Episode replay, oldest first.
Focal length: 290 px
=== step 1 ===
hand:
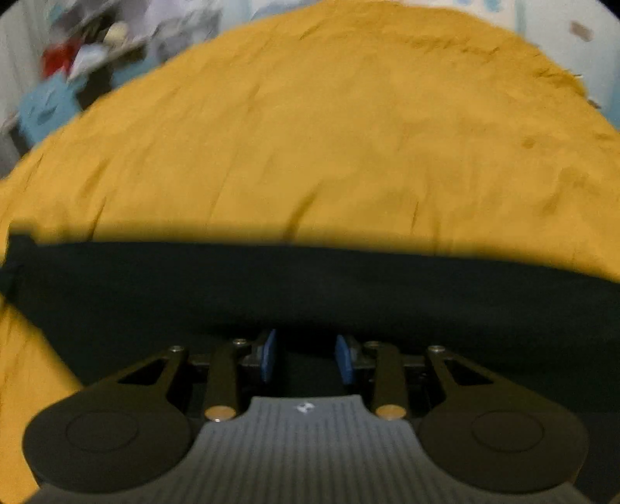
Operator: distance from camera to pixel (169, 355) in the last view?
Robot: About 0.080 metres.
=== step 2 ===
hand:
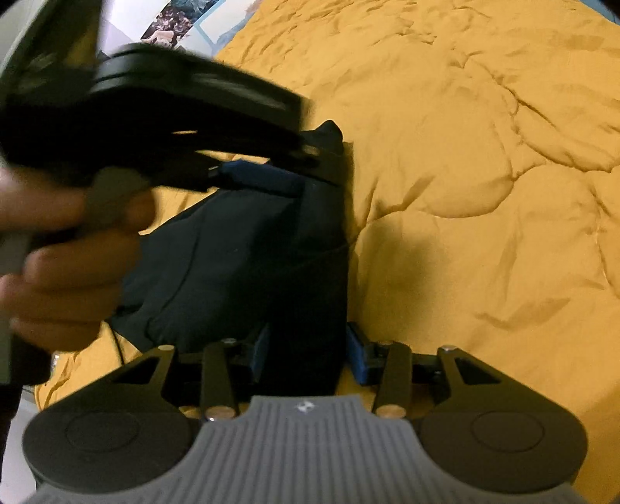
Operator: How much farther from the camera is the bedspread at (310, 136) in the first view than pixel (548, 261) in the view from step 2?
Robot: 0.168 metres.
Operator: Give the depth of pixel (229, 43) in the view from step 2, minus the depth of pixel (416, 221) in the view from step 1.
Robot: 0.860 metres.
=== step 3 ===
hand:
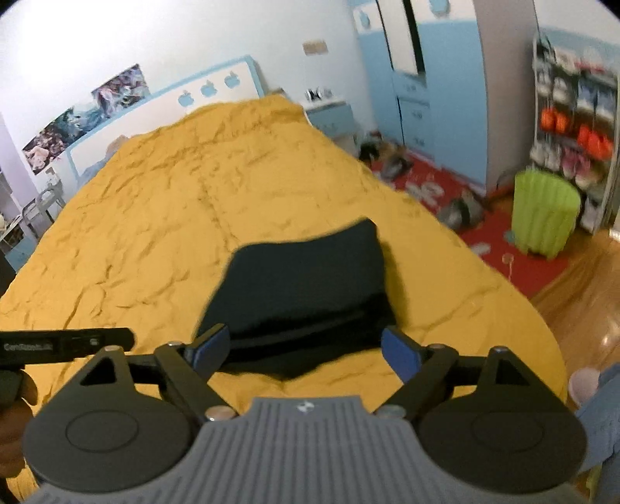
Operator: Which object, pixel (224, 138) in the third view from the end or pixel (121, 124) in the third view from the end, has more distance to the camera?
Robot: Pixel (121, 124) in the third view from the end.
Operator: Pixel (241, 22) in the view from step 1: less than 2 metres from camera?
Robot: Yes.
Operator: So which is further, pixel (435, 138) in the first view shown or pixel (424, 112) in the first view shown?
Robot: Pixel (424, 112) in the first view shown.
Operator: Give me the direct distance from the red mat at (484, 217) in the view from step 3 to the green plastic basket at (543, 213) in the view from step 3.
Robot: About 0.479 metres.
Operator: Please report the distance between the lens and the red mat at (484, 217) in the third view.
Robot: About 1.264 metres.
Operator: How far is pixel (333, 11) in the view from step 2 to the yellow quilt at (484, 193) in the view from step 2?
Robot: About 0.956 metres.
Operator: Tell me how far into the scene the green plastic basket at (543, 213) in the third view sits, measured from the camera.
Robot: About 0.789 metres.
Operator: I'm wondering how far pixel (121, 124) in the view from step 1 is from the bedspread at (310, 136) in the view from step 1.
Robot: About 0.372 metres.
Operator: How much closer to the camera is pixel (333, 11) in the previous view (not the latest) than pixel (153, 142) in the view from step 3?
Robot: 0.675 metres.
